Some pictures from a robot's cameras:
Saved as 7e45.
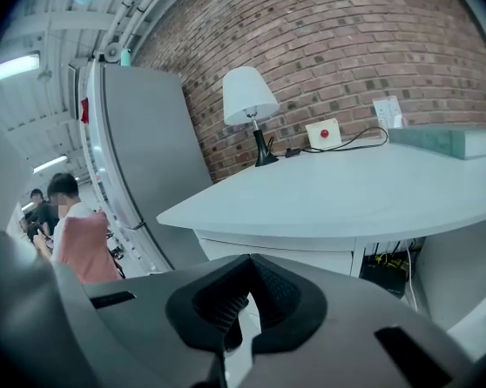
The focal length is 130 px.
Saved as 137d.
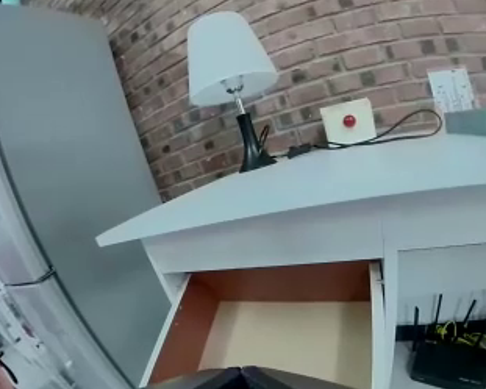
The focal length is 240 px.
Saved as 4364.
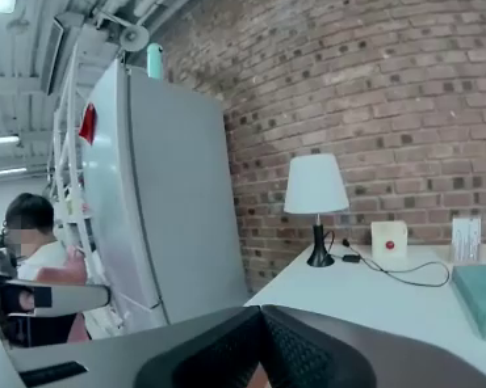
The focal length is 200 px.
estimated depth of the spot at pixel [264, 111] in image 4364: 89 centimetres
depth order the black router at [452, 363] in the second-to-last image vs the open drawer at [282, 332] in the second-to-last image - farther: the black router
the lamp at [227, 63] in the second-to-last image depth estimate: 46 centimetres
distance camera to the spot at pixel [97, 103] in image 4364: 62 centimetres
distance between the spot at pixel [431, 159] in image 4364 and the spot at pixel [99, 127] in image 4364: 118 centimetres
